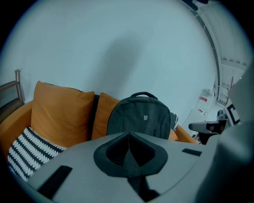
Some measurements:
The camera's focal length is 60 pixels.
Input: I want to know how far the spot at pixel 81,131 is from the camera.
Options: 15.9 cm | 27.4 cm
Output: 27.4 cm
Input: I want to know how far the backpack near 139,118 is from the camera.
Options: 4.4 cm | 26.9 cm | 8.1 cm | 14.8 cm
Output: 26.9 cm
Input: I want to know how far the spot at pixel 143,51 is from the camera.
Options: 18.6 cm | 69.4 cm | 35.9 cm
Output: 35.9 cm
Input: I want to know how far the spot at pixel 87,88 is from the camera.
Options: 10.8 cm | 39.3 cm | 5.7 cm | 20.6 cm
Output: 39.3 cm
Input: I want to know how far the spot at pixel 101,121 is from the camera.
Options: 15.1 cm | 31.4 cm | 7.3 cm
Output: 31.4 cm
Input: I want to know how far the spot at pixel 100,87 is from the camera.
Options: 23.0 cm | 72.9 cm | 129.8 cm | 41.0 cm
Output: 41.0 cm
